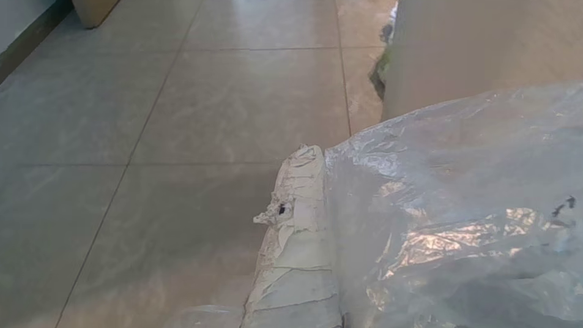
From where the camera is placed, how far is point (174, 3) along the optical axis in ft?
6.11

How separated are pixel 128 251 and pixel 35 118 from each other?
2.227ft

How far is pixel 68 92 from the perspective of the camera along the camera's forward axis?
4.445 ft

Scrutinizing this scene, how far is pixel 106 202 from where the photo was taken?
98.3 centimetres

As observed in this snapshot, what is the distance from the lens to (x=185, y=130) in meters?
1.18

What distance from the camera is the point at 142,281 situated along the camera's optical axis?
0.82 meters

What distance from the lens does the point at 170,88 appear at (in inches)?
52.96

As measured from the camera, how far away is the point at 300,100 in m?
1.27

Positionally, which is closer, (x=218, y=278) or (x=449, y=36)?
(x=449, y=36)

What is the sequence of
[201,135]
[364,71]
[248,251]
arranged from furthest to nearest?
[364,71] → [201,135] → [248,251]

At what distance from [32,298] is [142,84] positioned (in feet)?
2.62

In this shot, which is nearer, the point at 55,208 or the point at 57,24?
the point at 55,208

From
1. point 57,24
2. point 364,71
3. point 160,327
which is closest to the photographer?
point 160,327

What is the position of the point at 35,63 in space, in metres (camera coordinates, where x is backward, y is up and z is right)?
(-1.513, 0.382, -0.976)

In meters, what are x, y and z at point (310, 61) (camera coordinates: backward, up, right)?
(-1.439, 0.365, 0.065)

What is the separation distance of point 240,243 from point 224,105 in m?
0.54

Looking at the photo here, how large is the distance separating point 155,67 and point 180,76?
123 millimetres

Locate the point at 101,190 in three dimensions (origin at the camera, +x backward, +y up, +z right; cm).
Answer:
(-101.5, -7.0, -49.3)

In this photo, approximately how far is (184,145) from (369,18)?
3.278 feet

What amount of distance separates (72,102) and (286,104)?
711 mm

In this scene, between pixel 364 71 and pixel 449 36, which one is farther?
pixel 364 71

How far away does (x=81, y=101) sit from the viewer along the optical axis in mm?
1309

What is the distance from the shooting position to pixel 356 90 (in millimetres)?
1299
